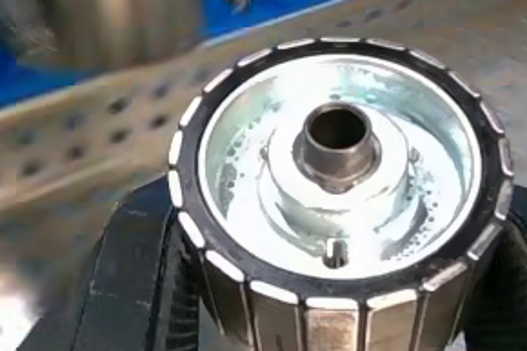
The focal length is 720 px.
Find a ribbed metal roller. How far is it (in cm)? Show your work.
Location: (340, 168)
Endpoints: (171, 142), (481, 266)
Apparent span = sqrt((481 - 171)^2 + (266 - 142)^2) = 334 px
Physical span: about 3.6 cm
Distance from the camera = focal length * physical span / apparent span = 720 * 3.6 / 334 = 7.8 cm
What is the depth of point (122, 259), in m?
0.073
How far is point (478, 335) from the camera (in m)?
0.085
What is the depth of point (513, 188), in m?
0.074
